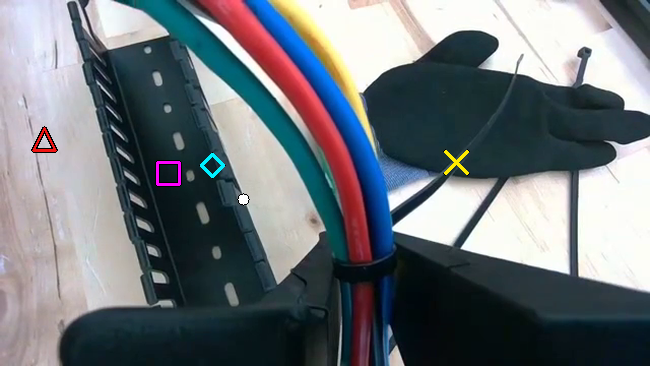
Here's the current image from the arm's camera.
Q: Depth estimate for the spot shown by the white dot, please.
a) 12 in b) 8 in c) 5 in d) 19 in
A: b
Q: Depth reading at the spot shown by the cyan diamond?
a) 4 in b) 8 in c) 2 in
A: b
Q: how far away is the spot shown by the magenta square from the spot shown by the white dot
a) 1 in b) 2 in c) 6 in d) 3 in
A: b
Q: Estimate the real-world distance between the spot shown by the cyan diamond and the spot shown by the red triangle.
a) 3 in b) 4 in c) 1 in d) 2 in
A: b
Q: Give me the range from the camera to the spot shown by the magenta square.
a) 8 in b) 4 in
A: a
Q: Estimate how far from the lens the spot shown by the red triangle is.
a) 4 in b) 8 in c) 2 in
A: b
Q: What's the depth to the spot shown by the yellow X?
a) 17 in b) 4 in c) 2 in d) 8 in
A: d
